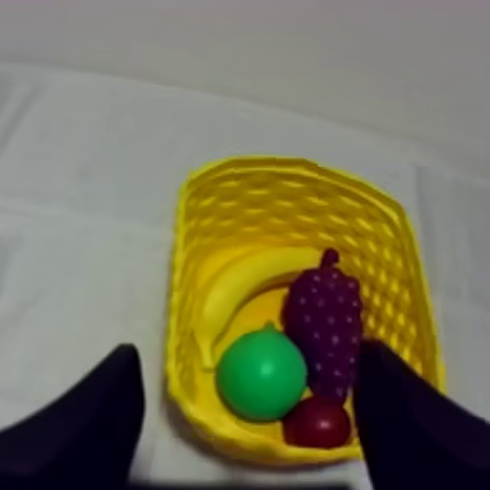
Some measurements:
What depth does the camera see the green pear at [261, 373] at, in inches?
Along the camera's viewing axis, the green pear at [261, 373] is 12.7 inches out.

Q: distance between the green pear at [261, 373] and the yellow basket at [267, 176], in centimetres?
The distance separating the green pear at [261, 373] and the yellow basket at [267, 176] is roughly 14.8 centimetres.

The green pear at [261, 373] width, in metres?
Edge to edge, the green pear at [261, 373] spans 0.062 metres.

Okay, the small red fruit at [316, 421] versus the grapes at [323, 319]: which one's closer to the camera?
In this photo, of the small red fruit at [316, 421] and the grapes at [323, 319], the one closer to the camera is the small red fruit.

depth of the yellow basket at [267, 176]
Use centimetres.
The yellow basket at [267, 176] lies at roughly 38.3 centimetres from the camera.

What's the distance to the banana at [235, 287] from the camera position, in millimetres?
The estimated depth of the banana at [235, 287] from the camera is 384 millimetres.

